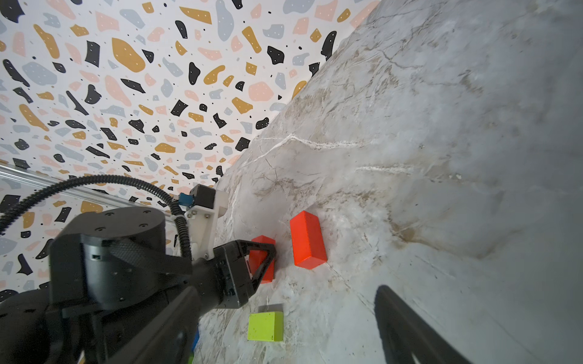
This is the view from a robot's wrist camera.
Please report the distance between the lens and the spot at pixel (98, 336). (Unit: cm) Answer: 16.2 cm
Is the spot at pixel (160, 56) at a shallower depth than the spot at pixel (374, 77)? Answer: No
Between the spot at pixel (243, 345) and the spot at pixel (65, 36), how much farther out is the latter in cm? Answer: 11.5 cm
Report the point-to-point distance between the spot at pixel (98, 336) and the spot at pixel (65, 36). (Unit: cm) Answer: 56.5 cm
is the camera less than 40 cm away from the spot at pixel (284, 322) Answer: Yes
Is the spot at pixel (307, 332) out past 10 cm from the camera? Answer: Yes
